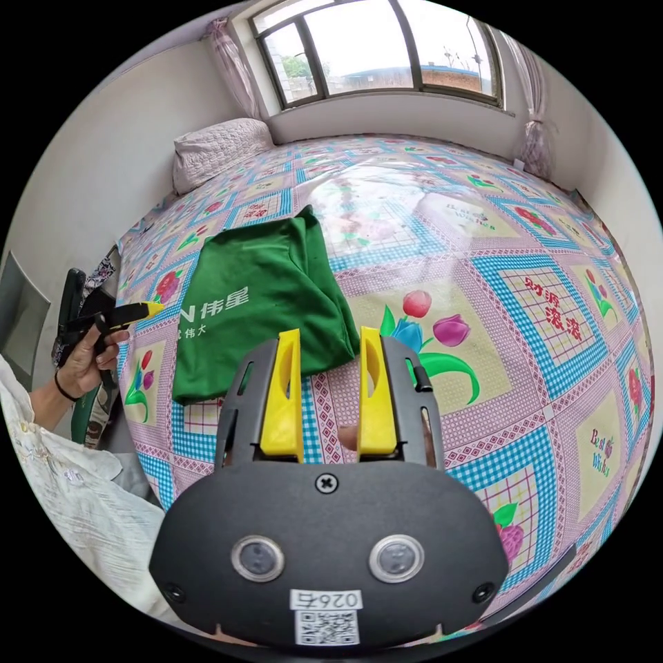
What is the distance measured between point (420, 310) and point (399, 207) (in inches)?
14.19

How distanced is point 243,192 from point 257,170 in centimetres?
47.9

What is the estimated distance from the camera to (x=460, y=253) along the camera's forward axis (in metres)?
0.34

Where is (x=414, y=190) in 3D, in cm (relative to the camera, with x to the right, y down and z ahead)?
(27.1, -48.5, 50.4)

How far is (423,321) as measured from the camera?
289 mm

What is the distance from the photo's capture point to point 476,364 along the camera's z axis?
0.24 metres

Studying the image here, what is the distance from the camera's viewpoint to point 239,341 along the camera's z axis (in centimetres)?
31.6

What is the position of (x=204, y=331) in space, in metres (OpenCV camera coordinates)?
(-0.253, -0.010, 0.336)

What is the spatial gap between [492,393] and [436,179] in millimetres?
767

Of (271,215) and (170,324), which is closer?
(170,324)

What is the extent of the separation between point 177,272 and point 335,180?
684 millimetres

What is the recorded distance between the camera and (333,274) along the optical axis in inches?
14.70

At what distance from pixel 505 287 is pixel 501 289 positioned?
1.3 cm

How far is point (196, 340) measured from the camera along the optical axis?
330mm

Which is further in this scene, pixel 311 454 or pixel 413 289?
pixel 413 289

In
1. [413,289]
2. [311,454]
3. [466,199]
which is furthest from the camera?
[466,199]

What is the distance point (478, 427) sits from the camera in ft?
0.66

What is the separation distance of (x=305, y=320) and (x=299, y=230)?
0.25 metres

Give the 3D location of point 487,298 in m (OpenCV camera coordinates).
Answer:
(0.279, -0.069, 0.281)

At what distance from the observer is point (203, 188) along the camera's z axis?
4.016 ft

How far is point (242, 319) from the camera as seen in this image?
1.093 feet

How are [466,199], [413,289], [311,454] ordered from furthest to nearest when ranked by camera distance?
[466,199] > [413,289] > [311,454]

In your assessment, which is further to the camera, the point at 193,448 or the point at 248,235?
the point at 248,235
